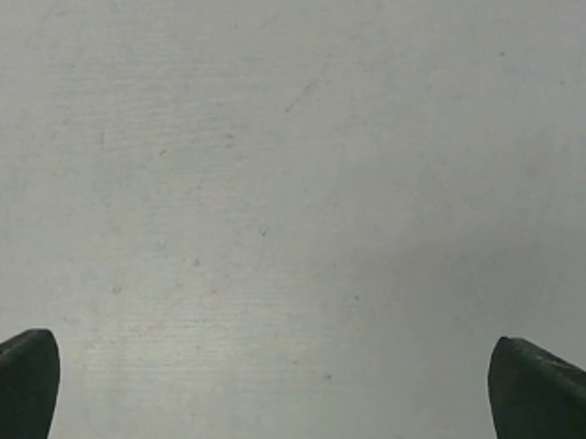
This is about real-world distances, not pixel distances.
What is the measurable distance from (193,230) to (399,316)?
11.4 cm

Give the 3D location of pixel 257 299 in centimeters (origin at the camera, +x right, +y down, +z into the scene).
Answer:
(-1.8, 4.0, 35.9)

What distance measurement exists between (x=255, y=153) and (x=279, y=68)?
0.051 meters

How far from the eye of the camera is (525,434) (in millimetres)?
126

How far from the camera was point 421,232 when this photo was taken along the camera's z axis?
0.363m

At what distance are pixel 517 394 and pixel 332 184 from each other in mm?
249

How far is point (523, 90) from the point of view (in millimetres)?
381

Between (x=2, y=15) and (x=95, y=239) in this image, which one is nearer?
(x=95, y=239)

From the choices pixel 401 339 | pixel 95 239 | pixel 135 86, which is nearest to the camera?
pixel 401 339

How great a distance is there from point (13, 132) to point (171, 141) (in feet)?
0.296

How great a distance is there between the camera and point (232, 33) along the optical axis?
0.404m

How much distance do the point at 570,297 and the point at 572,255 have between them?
0.021 metres

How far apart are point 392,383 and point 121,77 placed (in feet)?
0.726

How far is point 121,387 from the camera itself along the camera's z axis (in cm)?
35.1

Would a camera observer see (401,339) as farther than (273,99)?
No

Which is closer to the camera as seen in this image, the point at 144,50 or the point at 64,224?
the point at 64,224

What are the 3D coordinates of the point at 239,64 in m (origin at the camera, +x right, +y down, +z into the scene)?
(-0.030, -0.085, 0.398)

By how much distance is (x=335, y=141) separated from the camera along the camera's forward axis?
14.99 inches

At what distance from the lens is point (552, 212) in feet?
1.183

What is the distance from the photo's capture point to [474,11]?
0.397 metres

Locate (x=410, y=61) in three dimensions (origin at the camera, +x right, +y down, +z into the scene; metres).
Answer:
(0.063, -0.085, 0.391)

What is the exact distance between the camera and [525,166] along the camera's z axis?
0.369 m

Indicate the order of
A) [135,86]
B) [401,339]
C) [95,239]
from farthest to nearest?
[135,86]
[95,239]
[401,339]
